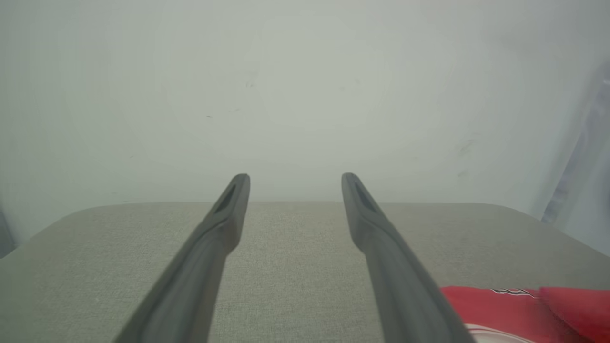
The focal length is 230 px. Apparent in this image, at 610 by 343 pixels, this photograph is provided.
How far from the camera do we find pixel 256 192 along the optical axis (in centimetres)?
71.8

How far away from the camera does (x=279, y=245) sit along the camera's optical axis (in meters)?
0.373

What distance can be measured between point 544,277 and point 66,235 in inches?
30.72

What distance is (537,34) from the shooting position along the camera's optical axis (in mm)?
693

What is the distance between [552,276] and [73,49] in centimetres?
106.8

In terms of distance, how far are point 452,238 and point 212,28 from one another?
697mm

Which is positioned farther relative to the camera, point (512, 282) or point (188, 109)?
point (188, 109)

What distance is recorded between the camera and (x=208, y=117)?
0.626 metres

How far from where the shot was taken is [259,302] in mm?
273

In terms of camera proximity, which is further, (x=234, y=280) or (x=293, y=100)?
(x=293, y=100)

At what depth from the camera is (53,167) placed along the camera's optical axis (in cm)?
60.6

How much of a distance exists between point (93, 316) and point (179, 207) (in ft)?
0.837

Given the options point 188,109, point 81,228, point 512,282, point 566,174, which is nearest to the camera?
point 512,282

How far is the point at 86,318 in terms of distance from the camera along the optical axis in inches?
9.21

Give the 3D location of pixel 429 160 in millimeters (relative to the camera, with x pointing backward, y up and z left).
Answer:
(-792, 9, -419)

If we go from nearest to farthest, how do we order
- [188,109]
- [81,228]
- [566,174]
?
[81,228] < [188,109] < [566,174]

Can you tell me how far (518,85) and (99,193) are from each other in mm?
1339

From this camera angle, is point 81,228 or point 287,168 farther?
point 287,168

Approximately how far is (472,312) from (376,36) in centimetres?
63.1

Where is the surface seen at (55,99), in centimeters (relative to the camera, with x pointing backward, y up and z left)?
(-55.1, 16.0, 62.6)

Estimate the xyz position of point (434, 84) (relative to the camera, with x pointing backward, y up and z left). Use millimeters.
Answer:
(-701, 238, -388)

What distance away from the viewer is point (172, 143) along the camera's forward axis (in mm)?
634

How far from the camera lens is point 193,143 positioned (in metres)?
0.643
